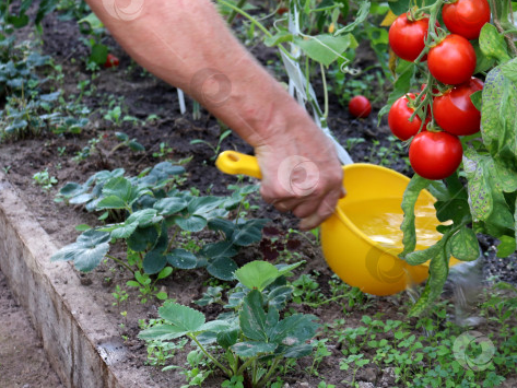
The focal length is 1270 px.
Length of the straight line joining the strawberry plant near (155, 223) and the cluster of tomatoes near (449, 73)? 54 centimetres.
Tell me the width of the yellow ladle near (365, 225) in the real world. 14 centimetres.
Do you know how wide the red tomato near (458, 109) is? 6 centimetres.
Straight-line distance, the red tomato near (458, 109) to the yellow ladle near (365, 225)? 39 centimetres.
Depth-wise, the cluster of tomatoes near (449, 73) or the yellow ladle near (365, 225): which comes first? The cluster of tomatoes.
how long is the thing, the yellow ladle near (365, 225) 30 centimetres.
